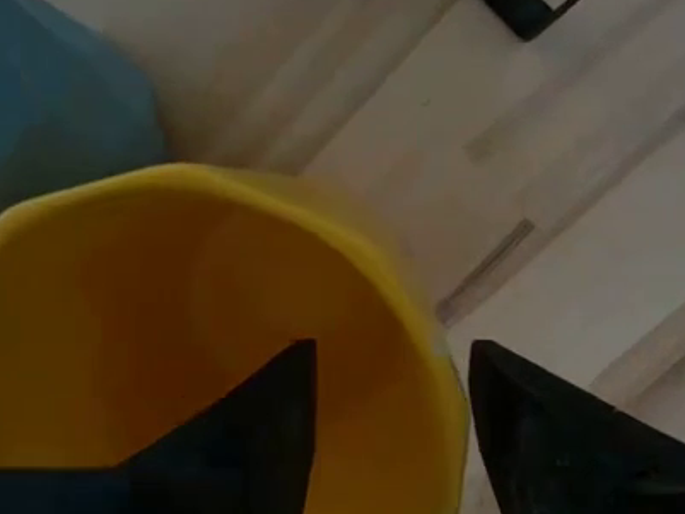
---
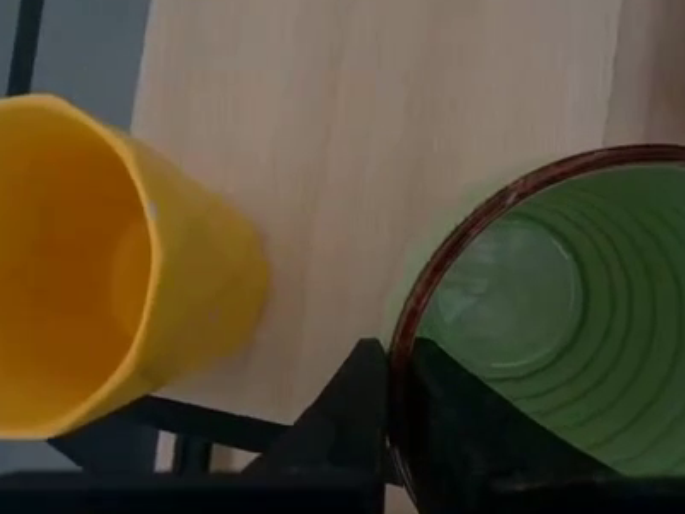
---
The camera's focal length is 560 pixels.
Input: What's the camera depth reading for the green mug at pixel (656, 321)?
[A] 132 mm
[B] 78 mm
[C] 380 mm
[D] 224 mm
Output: [A] 132 mm
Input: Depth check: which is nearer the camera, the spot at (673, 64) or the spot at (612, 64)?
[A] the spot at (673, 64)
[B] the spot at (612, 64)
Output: [B] the spot at (612, 64)
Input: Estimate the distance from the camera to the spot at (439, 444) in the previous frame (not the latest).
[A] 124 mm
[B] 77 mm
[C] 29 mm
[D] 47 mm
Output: [B] 77 mm
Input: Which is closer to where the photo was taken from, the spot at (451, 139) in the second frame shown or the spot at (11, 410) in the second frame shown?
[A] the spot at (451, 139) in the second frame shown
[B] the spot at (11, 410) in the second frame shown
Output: [B] the spot at (11, 410) in the second frame shown
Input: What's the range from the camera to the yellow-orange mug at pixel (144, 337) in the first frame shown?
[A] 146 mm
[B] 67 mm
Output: [A] 146 mm
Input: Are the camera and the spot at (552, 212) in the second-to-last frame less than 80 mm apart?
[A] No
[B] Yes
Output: [A] No
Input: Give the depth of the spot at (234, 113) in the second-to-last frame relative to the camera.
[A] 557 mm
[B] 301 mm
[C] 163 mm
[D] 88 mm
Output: [C] 163 mm
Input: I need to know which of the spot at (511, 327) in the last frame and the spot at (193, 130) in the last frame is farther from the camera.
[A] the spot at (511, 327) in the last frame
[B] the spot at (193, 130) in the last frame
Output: [B] the spot at (193, 130) in the last frame
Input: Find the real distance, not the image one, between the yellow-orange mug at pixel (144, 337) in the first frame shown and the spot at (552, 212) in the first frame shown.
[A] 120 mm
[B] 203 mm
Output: [A] 120 mm
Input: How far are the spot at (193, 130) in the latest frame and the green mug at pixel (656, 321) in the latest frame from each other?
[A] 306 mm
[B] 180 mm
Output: [B] 180 mm
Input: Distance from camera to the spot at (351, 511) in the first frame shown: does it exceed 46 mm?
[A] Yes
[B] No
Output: [A] Yes
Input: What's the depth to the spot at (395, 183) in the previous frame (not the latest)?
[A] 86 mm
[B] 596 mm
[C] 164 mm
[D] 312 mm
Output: [C] 164 mm
